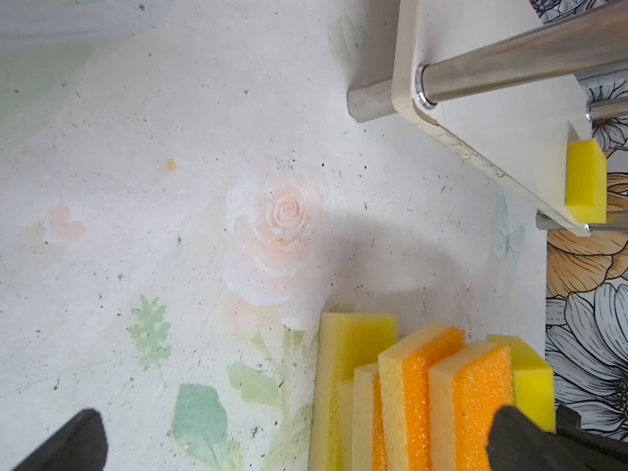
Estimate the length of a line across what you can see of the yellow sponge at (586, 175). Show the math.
True span ≈ 10.1 cm
Edge pixels: (586, 140), (586, 222)
Apparent span = 222 - 140 = 82 px
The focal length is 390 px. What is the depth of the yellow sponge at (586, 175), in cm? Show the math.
Distance = focal length · true span / apparent span = 390 · 10.1 / 82 = 48.0 cm
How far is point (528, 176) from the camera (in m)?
0.414
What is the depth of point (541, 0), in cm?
57.9
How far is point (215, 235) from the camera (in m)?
0.233
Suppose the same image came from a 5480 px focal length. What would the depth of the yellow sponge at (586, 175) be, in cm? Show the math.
Distance = focal length · true span / apparent span = 5480 · 10.1 / 82 = 675.0 cm
